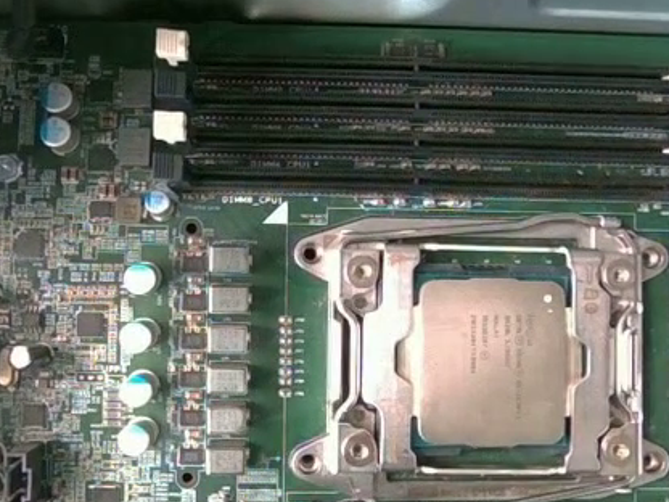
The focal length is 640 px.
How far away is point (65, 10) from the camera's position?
0.549ft

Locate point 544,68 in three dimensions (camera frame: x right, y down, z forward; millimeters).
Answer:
(57, -50, 178)

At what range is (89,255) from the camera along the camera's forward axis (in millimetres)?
166

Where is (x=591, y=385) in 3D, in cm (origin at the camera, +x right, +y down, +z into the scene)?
(6.7, 3.5, 17.0)

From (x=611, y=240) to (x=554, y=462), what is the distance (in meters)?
0.062

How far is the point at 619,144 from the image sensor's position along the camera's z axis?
178mm

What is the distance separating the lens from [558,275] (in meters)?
0.173

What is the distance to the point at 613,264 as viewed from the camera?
0.173 meters

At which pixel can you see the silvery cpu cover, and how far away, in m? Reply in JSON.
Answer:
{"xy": [359, 351], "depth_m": 0.167}

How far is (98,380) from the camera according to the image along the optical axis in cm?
16.5

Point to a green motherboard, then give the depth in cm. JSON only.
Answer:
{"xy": [71, 206], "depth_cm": 16.7}

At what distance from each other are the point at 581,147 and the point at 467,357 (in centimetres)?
6.6

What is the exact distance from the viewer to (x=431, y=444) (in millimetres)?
165

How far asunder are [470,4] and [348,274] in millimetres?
78

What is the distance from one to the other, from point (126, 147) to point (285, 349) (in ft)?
0.225

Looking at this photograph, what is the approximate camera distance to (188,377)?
0.166m
